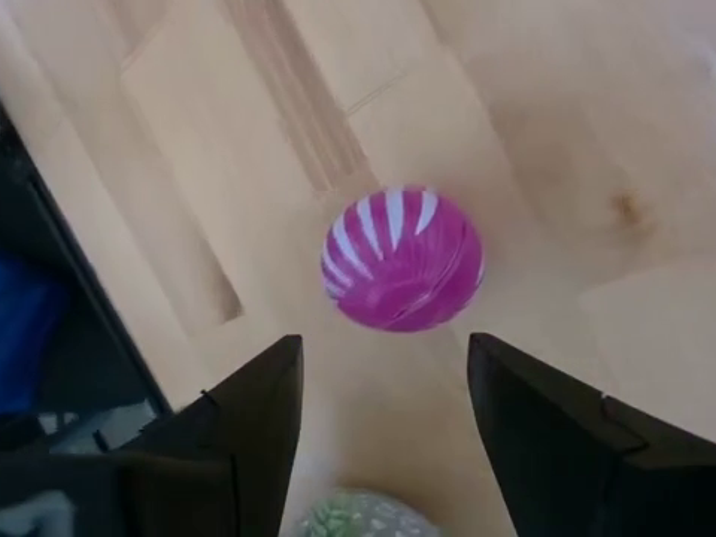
Is the striped magenta ball at column 403, row 258 at a shallower depth than point column 376, row 449?
A) Yes B) No
=> A)
distance the striped magenta ball at column 403, row 258 and point column 487, row 500
A) 13.1 cm B) 24.2 cm C) 44.8 cm D) 7.1 cm
=> A)
farther from camera: point column 97, row 269 or point column 412, row 61?
A) point column 412, row 61 B) point column 97, row 269
=> B)
What distance is point column 487, row 500 from the camera at?
A) 40.2 cm B) 11.1 cm C) 21.1 cm
=> C)
what depth is point column 642, row 284 at
A) 10.2 cm B) 16.2 cm
=> B)
For this image, determine the depth of point column 495, row 30.
A) 10.7 cm B) 15.8 cm
=> B)
